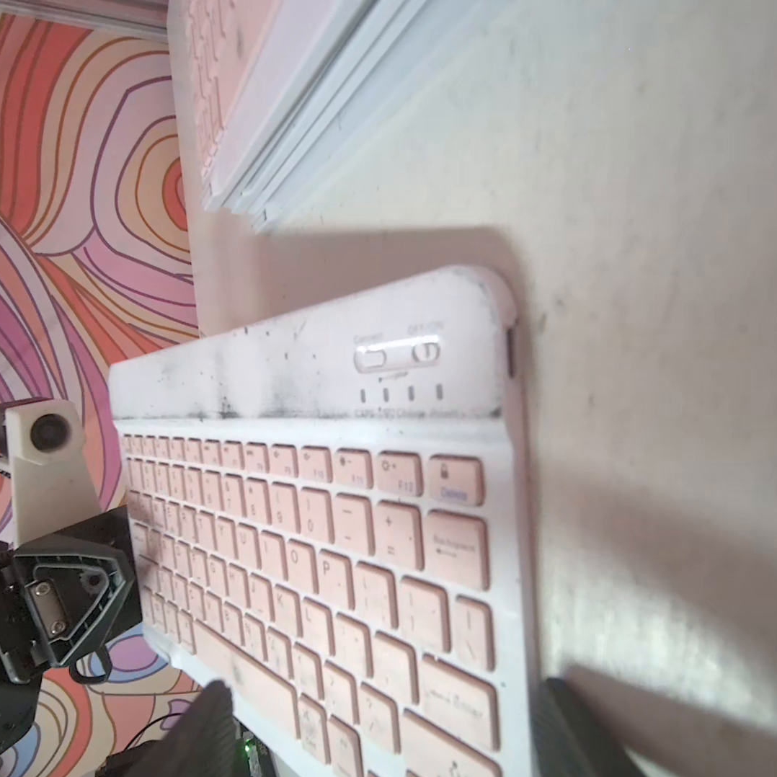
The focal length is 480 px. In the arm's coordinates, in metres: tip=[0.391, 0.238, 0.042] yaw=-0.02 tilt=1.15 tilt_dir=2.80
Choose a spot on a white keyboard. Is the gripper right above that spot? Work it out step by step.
White keyboard: at (326, 455)
Spot straight below the gripper: (479, 675)
Error right in the picture ≈ -0.054 m
Error up in the picture ≈ 0.036 m
Picture right, in the arm's axes = (cos(yaw), sin(yaw)) = (cos(-0.02), sin(-0.02)) = (1.000, -0.020)
Picture up, in the arm's axes = (-sin(yaw), cos(yaw)) = (0.020, 1.000)
Move = error right · picture right + error up · picture up = -0.054 · (1.000, -0.020) + 0.036 · (0.020, 1.000) = (-0.053, 0.037) m
New position = tip + move = (0.391, 0.238) + (-0.053, 0.037) = (0.338, 0.275) m
Length of the move = √((-0.053)² + 0.037²) = 0.065 m
Lined up (within 0.02 m)? 0.065 ≥ 0.02, so no
